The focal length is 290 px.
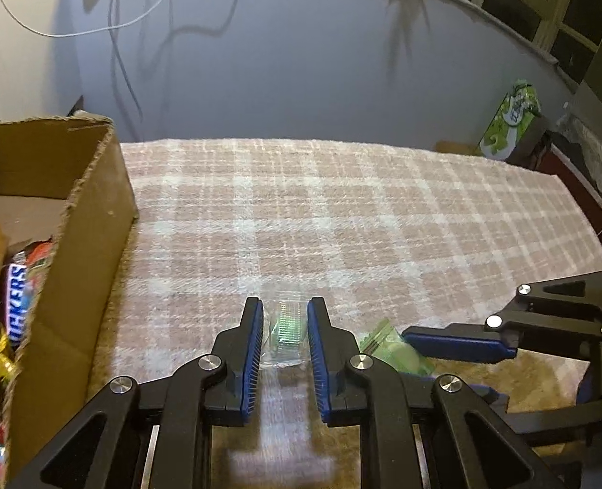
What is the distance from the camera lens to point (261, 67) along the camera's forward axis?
20.95 inches

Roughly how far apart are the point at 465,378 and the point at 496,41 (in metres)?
0.849

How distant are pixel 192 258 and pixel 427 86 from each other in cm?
74.6

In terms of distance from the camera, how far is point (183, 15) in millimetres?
395

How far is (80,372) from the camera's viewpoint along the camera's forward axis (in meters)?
0.091

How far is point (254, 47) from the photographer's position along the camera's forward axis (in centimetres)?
49.0

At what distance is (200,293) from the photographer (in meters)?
0.142

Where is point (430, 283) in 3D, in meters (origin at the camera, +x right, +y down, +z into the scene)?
(0.083, 0.025, 0.174)

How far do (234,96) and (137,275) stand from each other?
555 mm

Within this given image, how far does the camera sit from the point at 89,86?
445mm

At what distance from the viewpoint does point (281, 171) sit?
0.205 meters

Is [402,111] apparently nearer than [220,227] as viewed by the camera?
No

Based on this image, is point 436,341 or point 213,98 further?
point 213,98

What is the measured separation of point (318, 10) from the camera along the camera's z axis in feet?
1.459

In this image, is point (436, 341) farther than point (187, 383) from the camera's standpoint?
Yes

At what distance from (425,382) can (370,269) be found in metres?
0.099

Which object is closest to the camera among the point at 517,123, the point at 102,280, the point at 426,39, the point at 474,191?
the point at 102,280

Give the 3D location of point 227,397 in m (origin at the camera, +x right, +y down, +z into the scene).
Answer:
(-0.019, 0.042, 0.071)

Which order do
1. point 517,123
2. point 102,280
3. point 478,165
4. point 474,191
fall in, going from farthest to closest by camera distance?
1. point 517,123
2. point 478,165
3. point 474,191
4. point 102,280

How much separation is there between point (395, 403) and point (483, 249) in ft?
0.619

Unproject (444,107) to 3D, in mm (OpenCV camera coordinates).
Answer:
(414, -379, 695)

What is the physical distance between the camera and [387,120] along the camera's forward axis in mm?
707

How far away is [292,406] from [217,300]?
0.064m
